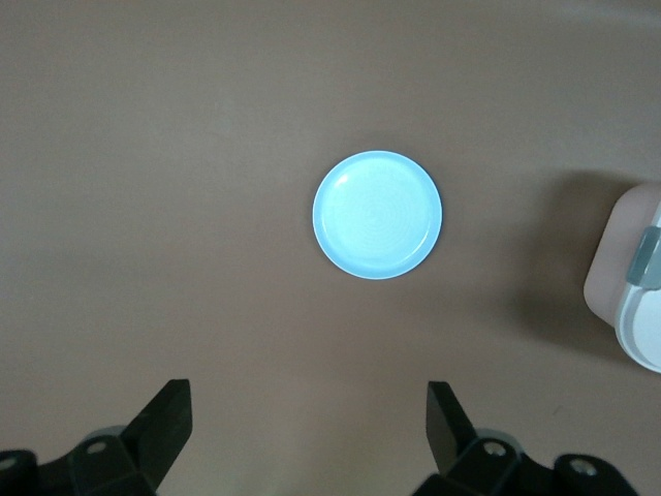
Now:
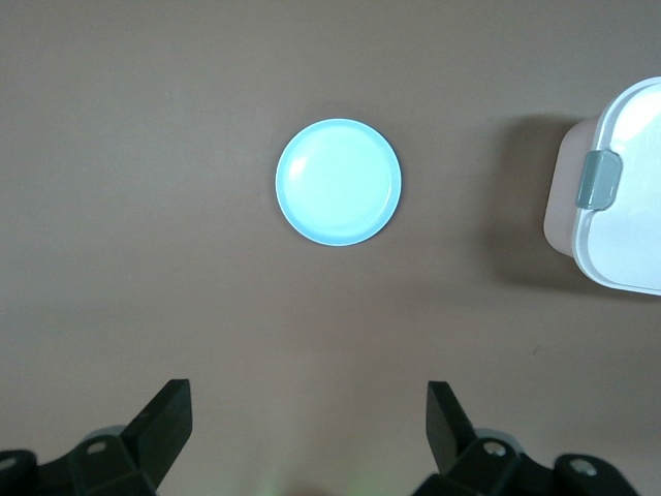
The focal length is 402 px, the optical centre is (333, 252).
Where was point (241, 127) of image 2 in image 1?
[285, 146]
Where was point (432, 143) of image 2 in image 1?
[478, 186]
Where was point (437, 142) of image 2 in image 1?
[484, 186]
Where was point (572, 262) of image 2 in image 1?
[611, 331]
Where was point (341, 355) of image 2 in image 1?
[355, 386]
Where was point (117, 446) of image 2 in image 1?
on the gripper
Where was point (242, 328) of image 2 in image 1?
[260, 344]
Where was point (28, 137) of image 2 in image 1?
[78, 131]
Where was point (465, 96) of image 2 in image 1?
[519, 143]
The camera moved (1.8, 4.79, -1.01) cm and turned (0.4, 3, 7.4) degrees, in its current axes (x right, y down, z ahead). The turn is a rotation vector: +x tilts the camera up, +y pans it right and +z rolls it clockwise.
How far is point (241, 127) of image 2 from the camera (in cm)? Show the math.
In image 1: (285, 146)
Lens distortion: small
Without the rotation = (285, 146) rotated by (-0.4, -3, -7.4) degrees = (250, 157)
Parallax in y = 157 - 127 = 30 px
Pixels from centre = 157 - 252 = -95 px
Depth = (focal length * move down - pixels from centre * move ahead) / parallax = (402 * 4.79 - (-95) * (-1.01)) / 30 = (1925.58 - 95.95) / 30 = 1829.63 / 30 = 61.0 cm
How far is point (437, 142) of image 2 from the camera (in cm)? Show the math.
In image 1: (484, 186)
Lens distortion: small
Without the rotation = (484, 186) rotated by (-0.4, -3, -7.4) degrees = (451, 173)
Parallax in y = 173 - 142 = 31 px
Pixels from centre = 173 - 252 = -79 px
Depth = (focal length * move down - pixels from centre * move ahead) / parallax = (402 * 4.79 - (-79) * (-1.01)) / 31 = (1925.58 - 79.79) / 31 = 1845.79 / 31 = 59.5 cm
